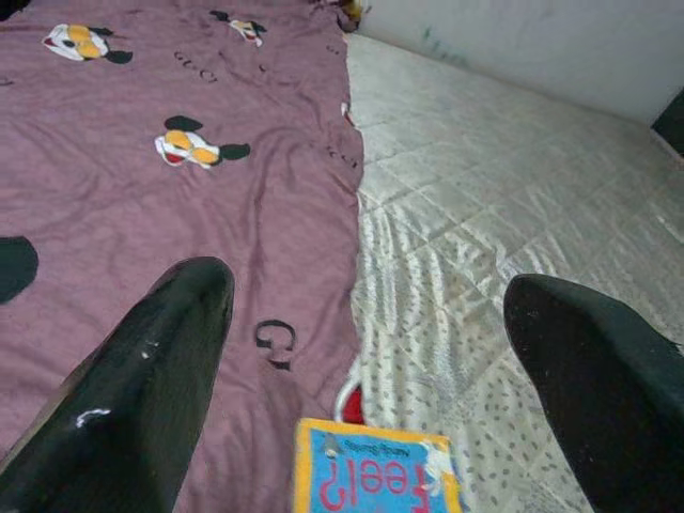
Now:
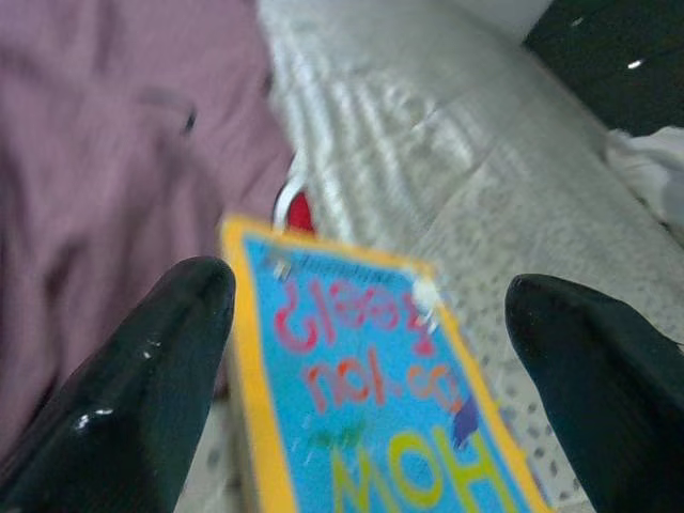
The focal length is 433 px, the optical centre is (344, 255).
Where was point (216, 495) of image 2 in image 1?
out of view
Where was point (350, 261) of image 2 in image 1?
[381, 440]
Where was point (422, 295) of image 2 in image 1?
[431, 466]
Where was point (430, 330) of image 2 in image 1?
[432, 494]
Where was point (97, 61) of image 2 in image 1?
[246, 306]
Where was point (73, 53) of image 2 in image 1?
[235, 305]
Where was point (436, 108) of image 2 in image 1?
[505, 258]
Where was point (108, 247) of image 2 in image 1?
[238, 464]
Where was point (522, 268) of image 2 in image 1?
[547, 430]
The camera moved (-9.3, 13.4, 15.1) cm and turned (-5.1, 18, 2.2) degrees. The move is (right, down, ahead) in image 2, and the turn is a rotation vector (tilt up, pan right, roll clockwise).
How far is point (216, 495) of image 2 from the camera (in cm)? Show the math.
Match in image 1: out of view, so can't triangulate
Depth by eye ≈ 16.0 cm
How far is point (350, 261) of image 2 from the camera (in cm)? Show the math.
Match in image 1: (381, 440)
Lens distortion: small
With the camera's turn undone = (381, 440) rotated by (5.1, -18, -2.2) degrees = (250, 400)
Parallax in y = 400 - 261 = 139 px
Pixels from centre = 400 - 255 = 145 px
Depth = (focal length × move down - pixels from centre × move ahead) / parallax = (433 × 13.4 - 145 × 15.1) / 139 = (5802.2 - 2189.5) / 139 = 3612.7 / 139 = 26.0 cm
